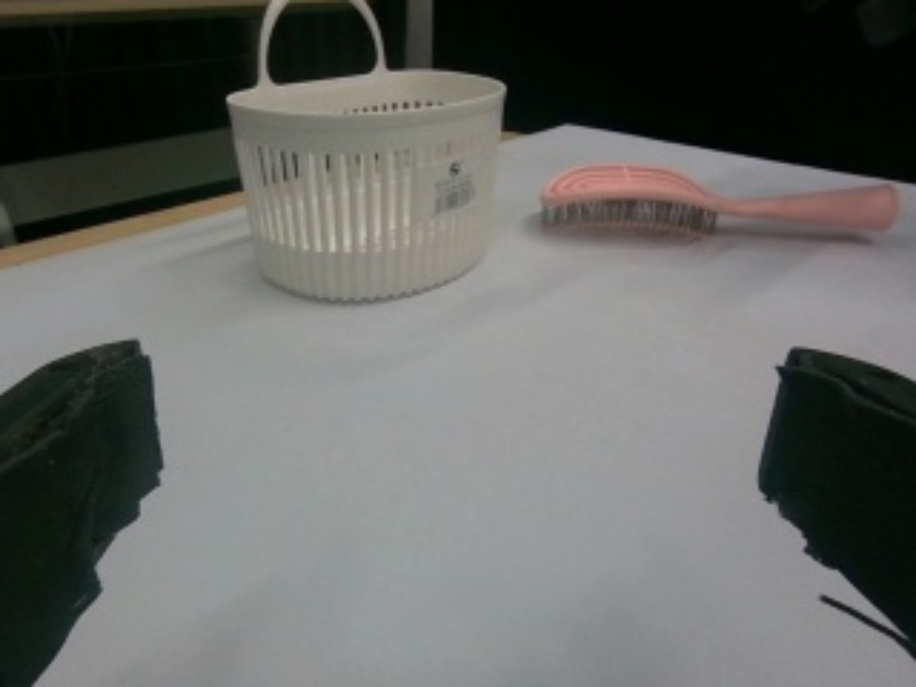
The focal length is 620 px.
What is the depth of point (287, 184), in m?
0.315
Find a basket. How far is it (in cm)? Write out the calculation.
Location: (364, 178)
Edge pixels: (236, 150), (496, 150)
Apparent span = 496 - 236 = 260 px
Real span: about 14.0 cm
Depth = focal length * real span / apparent span = 620 * 14.0 / 260 = 33.4 cm
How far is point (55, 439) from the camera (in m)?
0.067
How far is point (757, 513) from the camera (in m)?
0.208
